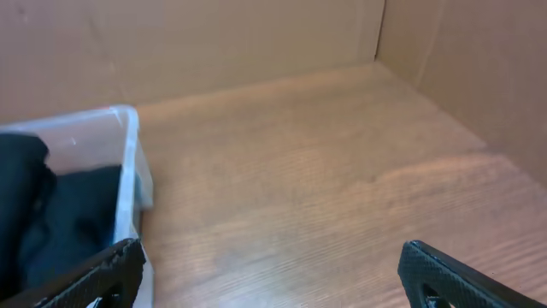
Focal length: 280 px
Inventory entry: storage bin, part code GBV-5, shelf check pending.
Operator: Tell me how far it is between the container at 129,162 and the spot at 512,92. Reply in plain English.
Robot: Straight line: 600mm.
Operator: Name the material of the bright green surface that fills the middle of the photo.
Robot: It's not green; it's brown and looks like wood.
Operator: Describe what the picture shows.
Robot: A pale translucent bin holding dark fabric-like material sits at the left on a brown wood-look surface with tan panels behind it, and black gripper fingers show at the bottom edge.
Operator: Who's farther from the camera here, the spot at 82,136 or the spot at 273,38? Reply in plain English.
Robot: I'd go with the spot at 273,38.
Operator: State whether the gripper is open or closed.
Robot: It is open.
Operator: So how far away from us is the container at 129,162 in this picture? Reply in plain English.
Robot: Estimated at 324mm.
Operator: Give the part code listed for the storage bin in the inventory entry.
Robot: The part code listed for the storage bin is GBV-5.
